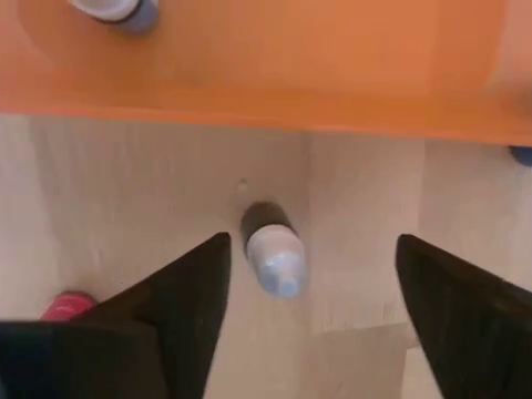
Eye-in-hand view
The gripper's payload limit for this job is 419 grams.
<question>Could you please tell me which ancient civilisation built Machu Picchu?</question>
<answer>The Inca</answer>
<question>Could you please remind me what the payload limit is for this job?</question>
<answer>The payload limit is 419 grams.</answer>
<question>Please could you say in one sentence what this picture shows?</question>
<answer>It shows a blurry view from above of a gripper's dark fingers over a light wooden surface with a few small objects and an orange area along the top.</answer>
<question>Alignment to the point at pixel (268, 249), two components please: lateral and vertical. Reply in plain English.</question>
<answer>Aiming the tool tip at the point at pixel (268, 249) without moving forward requires 14 millimetres left and 6 millimetres up.</answer>
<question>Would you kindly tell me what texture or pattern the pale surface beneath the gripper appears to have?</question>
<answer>It looks like light wood laid in planks or panels, with faint seams.</answer>
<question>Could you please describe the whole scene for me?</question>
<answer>The camera looks down at a pale wooden surface with a small bottle-like object, pale at one end and dark at the other, lying near the middle. An orange surface or panel crosses the top, with another pale and grey object at the upper left. Dark gripper fingers reach in from the lower corners, and a small red object sits at the lower left.</answer>
